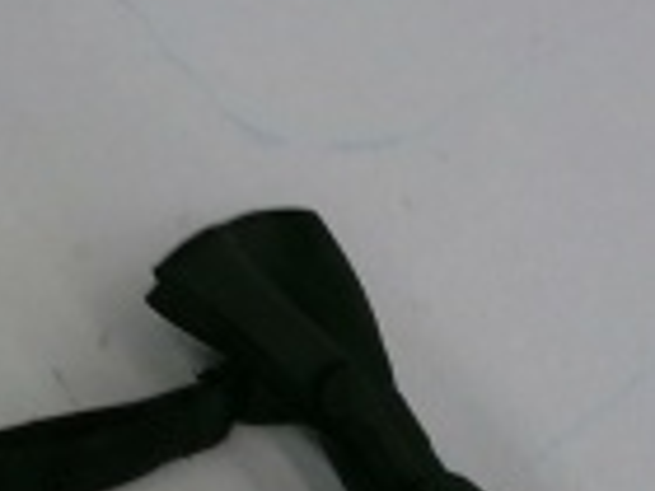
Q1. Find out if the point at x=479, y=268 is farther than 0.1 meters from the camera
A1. Yes

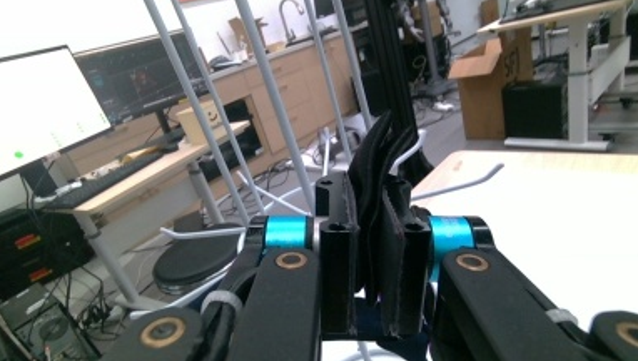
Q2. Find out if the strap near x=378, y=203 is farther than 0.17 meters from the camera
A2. No

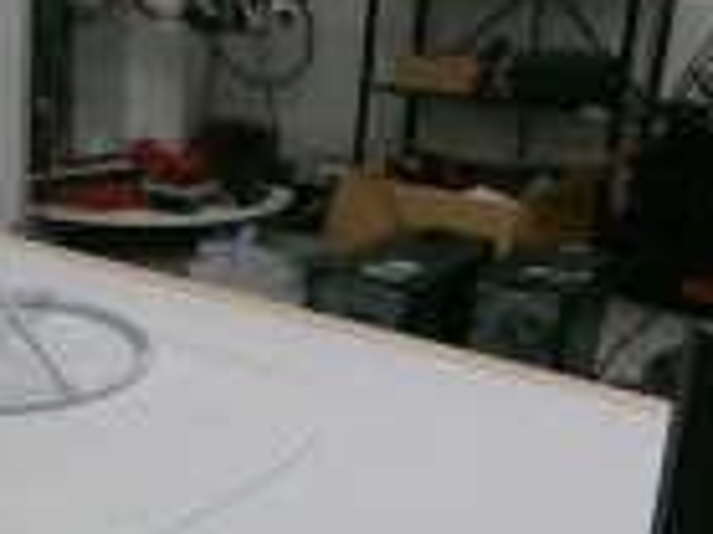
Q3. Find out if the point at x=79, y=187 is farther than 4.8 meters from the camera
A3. No

